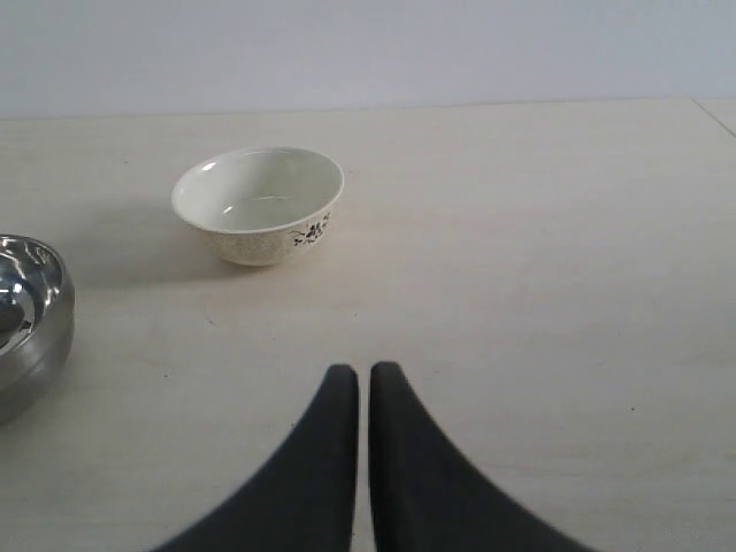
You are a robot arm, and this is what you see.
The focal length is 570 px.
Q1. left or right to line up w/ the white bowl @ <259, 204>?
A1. Left.

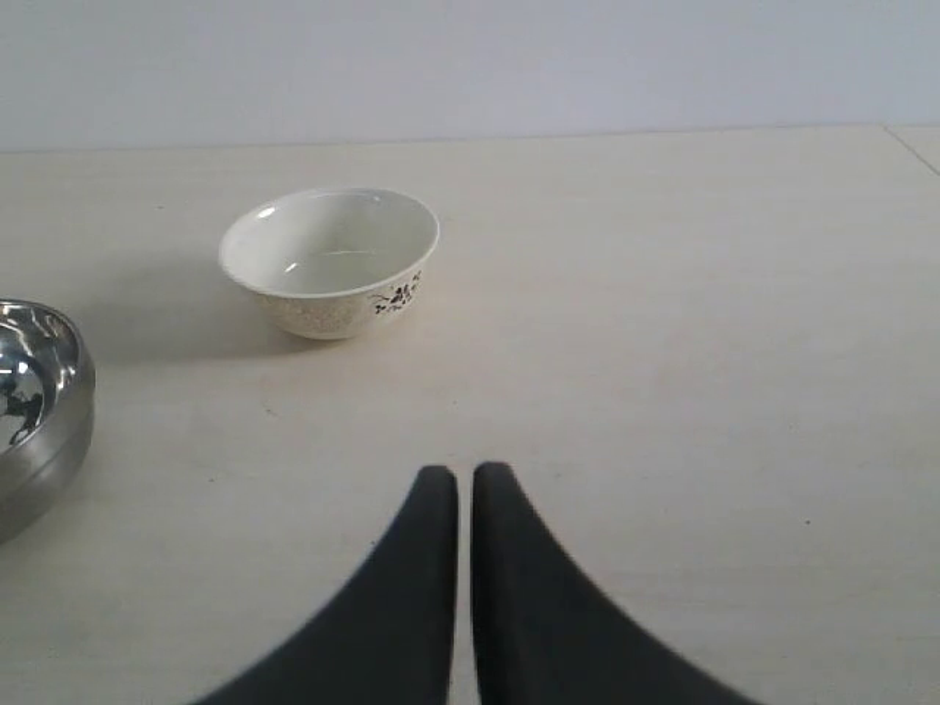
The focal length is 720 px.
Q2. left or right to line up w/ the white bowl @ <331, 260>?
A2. Left.

